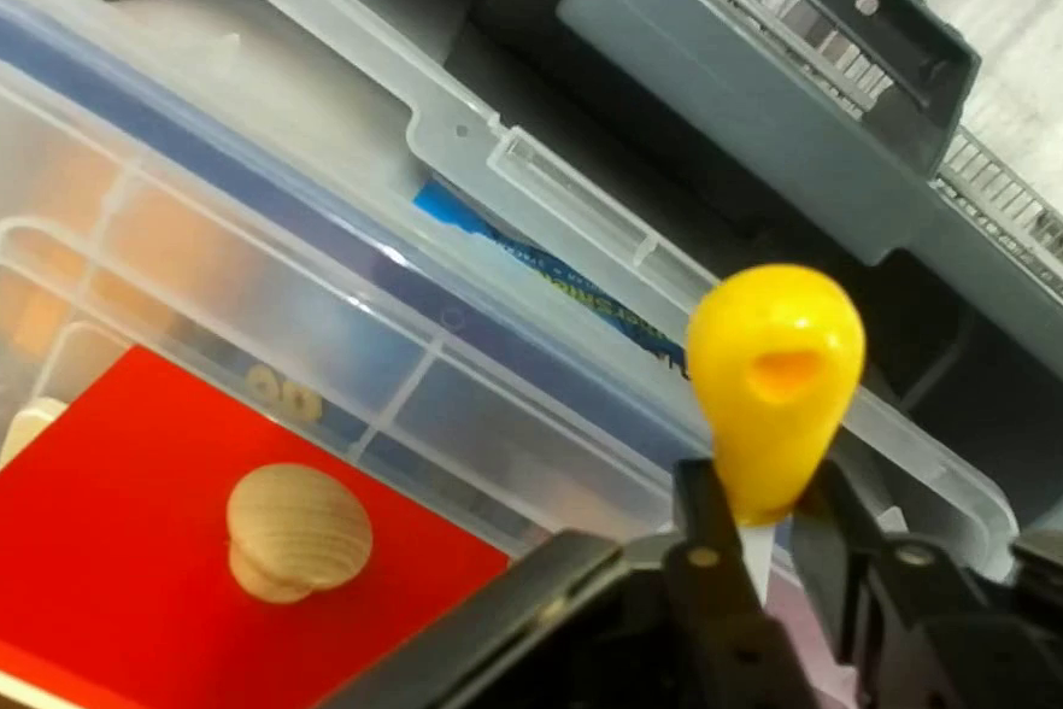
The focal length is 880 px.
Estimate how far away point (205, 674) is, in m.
0.175
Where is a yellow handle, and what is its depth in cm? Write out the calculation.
Location: (774, 332)
Endpoints: (704, 411), (861, 367)
Size in the image = sqrt((861 - 704)^2 + (411 - 367)^2) = 163 px
True size: about 2.7 cm
Distance = focal length * true size / size in the image = 880 * 2.7 / 163 = 14.6 cm
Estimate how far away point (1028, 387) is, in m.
0.362
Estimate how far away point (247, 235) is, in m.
0.219
